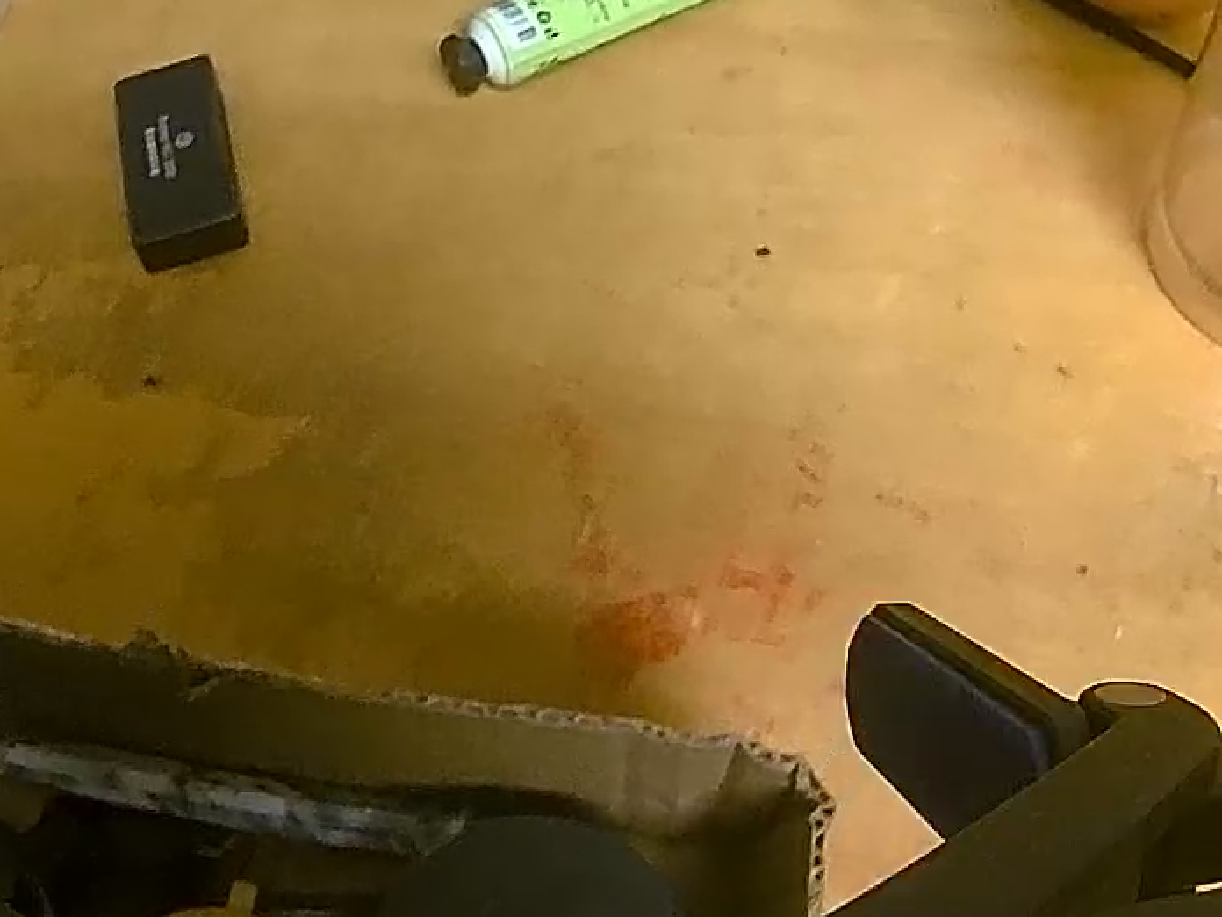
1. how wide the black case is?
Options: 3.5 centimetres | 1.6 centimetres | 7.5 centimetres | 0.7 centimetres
3.5 centimetres
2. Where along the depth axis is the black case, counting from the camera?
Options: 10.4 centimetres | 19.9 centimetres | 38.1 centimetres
38.1 centimetres
